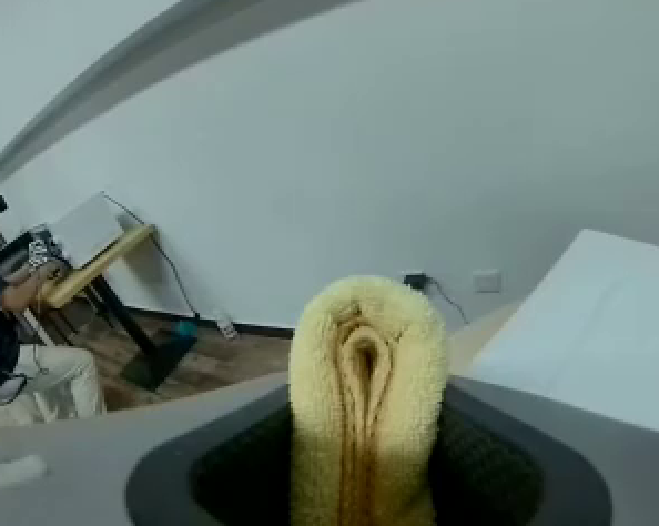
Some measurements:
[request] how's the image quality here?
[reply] The image is soft and a bit blurry, with dim, cool lighting and wide-angle distortion.
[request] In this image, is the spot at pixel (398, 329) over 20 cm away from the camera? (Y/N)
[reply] N
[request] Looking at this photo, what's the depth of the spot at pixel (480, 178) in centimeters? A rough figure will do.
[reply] 90
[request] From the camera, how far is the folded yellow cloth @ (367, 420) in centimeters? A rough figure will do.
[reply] 9
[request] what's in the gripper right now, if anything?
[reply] a folded yellow cloth
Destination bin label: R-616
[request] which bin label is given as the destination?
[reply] R-616
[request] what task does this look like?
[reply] It looks like handling or folding a towel, though the exact goal isn't clear from one frame.
